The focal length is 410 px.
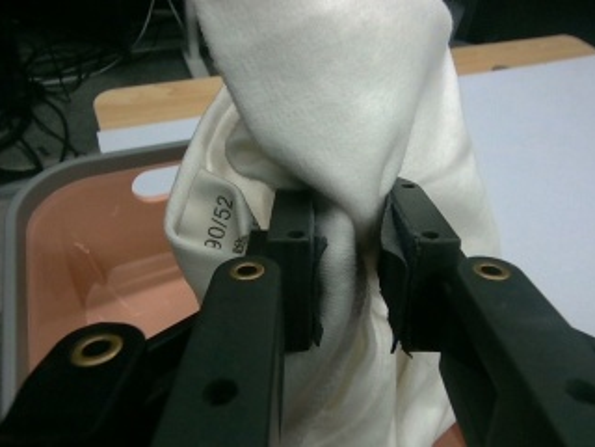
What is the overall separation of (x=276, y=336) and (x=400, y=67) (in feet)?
0.232

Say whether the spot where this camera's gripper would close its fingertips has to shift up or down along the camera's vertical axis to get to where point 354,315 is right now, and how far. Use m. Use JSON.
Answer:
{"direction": "down", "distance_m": 0.028}

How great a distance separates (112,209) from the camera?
24.1 centimetres

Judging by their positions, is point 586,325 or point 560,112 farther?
point 560,112

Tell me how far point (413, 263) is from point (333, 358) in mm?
39

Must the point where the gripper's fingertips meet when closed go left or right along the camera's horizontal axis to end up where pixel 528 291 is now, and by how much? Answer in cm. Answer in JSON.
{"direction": "right", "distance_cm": 3.0}

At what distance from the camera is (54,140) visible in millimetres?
1333

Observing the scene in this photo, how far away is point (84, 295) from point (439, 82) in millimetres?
236

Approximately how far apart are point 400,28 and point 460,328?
68mm

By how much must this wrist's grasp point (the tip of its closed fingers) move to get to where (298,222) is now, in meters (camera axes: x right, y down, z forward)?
(-0.010, 0.004, -0.021)

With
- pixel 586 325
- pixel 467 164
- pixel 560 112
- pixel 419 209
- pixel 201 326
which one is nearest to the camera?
pixel 201 326

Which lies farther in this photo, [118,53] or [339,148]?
[118,53]

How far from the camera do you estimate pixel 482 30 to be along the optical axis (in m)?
1.586

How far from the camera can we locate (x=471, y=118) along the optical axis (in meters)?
0.450

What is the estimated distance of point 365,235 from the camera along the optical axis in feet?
0.335

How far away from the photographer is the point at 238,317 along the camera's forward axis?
63 millimetres

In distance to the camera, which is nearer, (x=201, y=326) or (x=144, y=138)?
(x=201, y=326)

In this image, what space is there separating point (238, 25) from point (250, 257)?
48 millimetres

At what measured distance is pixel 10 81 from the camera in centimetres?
126.9

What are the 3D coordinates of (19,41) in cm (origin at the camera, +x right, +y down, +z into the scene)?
(-108.0, -70.7, 161.3)

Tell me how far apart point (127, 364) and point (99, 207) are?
0.199 metres

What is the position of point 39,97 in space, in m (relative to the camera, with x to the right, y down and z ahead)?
(-0.892, -0.436, 1.434)

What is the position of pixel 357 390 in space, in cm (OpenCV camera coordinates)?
(1.7, 4.5, 10.9)

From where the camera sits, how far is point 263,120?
9.0cm

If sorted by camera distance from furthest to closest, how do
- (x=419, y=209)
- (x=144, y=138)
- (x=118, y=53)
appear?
(x=118, y=53), (x=144, y=138), (x=419, y=209)

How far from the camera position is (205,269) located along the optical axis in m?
0.108

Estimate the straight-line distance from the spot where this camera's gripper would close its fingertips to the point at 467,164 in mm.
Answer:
56
